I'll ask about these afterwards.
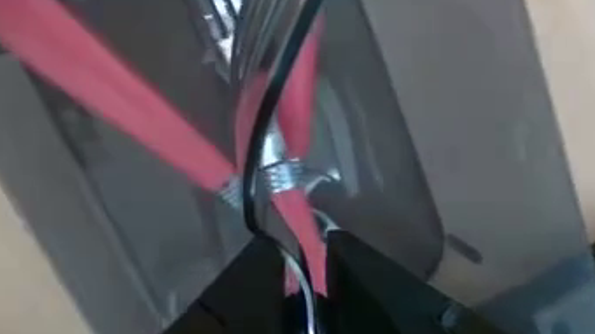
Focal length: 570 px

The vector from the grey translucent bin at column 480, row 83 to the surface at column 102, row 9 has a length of 14.9 cm.
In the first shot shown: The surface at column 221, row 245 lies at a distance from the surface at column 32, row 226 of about 7.3 cm.
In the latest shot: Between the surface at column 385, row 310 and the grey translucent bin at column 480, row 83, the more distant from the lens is the grey translucent bin at column 480, row 83.
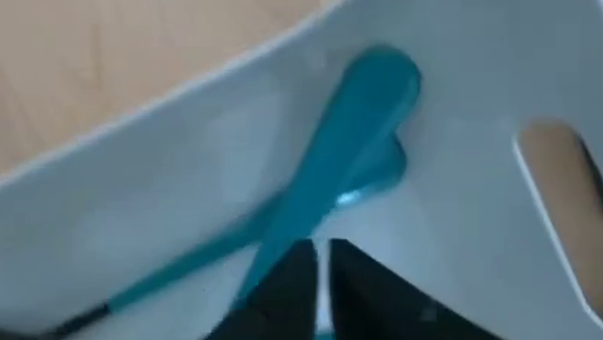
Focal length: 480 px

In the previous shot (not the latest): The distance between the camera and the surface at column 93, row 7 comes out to 19.3 cm.
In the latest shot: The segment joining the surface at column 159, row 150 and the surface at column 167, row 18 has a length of 4.0 cm.
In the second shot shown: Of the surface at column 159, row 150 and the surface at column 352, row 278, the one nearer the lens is the surface at column 352, row 278.
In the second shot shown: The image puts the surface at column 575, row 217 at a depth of 18.9 cm.
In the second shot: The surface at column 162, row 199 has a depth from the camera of 14.2 cm.
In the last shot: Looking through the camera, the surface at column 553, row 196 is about 18.6 cm away.
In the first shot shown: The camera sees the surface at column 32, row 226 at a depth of 20.8 cm.
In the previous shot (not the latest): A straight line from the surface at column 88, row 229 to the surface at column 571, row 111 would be 20.6 cm long.
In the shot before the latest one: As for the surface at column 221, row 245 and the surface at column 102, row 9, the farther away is the surface at column 221, row 245.
